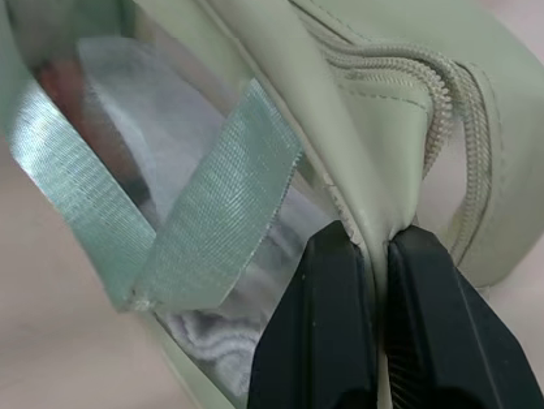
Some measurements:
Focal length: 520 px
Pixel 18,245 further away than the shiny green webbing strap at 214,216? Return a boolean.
true
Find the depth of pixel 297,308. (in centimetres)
It's about 7.2 centimetres away.
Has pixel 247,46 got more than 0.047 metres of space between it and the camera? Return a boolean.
true
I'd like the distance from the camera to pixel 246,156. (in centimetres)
Estimated at 10.4 centimetres.
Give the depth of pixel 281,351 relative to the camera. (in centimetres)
6.7 centimetres from the camera.
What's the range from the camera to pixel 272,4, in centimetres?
I'd say 10.0 centimetres.
